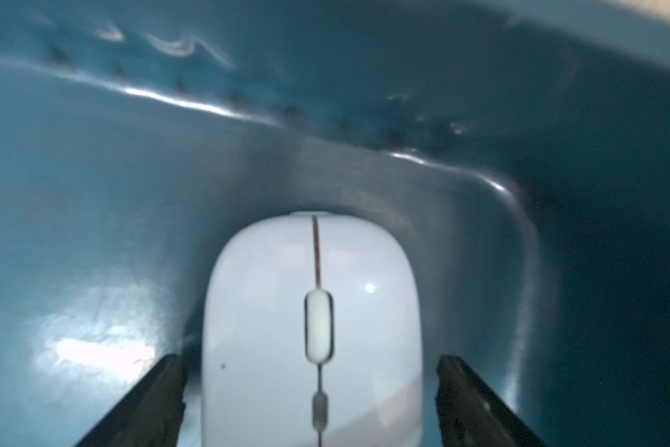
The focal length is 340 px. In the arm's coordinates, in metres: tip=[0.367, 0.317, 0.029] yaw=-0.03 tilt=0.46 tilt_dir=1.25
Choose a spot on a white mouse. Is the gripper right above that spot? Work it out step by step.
White mouse: pixel (310, 329)
Where the gripper would land: (314, 379)
Offset right in the image ≈ -0.004 m
Offset up in the image ≈ 0.021 m
Image right, in the arm's axes = (cos(yaw), sin(yaw)) = (cos(-0.03), sin(-0.03)) = (1.000, -0.030)
Image up, in the arm's axes = (-sin(yaw), cos(yaw)) = (0.030, 1.000)
Move = offset right × image right + offset up × image up = -0.004 × (1.000, -0.030) + 0.021 × (0.030, 1.000) = (-0.003, 0.021) m
New position = tip + move = (0.367, 0.317) + (-0.003, 0.021) = (0.364, 0.338) m
Length of the move = √((-0.003)² + 0.021²) = 0.021 m
Lined up (within 0.02 m)? 0.021 ≥ 0.02, so no
